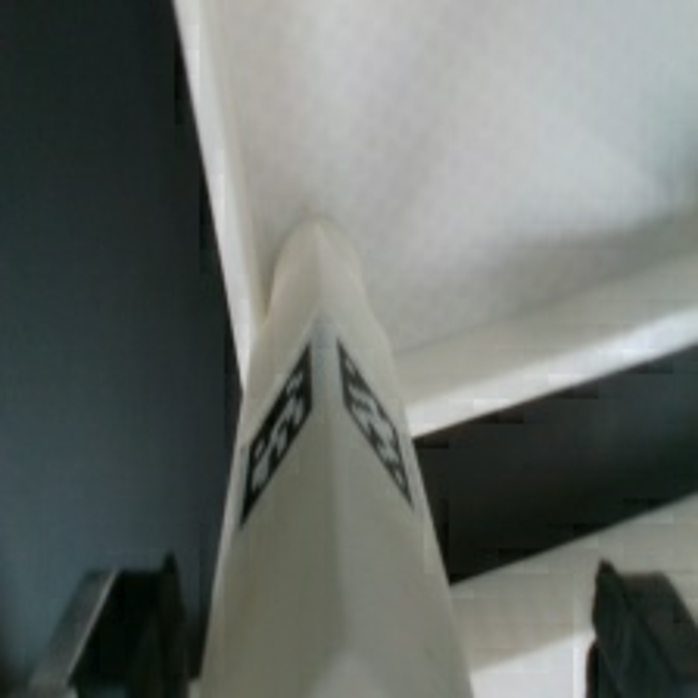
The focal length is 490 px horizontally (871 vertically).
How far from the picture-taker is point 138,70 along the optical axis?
0.532 feet

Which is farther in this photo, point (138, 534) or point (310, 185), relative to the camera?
point (138, 534)

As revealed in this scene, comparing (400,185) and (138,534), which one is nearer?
(400,185)

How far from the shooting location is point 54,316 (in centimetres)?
17.6

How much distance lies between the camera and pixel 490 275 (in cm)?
18.7

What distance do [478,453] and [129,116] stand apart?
5.85 inches

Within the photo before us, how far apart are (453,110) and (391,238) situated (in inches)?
1.30

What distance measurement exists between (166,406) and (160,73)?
69mm

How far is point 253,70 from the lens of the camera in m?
0.164

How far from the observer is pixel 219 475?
195mm

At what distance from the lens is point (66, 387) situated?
182 millimetres

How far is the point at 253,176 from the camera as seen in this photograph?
6.74 inches

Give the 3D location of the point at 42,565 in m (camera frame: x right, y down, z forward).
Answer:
(-0.124, 0.050, 0.197)

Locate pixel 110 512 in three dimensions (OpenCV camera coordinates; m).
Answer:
(-0.096, 0.037, 0.194)

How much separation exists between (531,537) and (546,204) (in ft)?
0.271

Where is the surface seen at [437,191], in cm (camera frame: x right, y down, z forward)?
(3.0, -3.1, 17.8)

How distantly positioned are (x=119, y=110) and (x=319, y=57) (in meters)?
0.067

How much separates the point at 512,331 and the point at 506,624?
65 mm

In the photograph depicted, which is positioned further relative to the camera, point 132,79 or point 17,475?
point 17,475

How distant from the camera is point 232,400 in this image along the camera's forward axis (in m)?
0.189

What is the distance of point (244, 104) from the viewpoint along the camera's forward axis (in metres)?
0.166
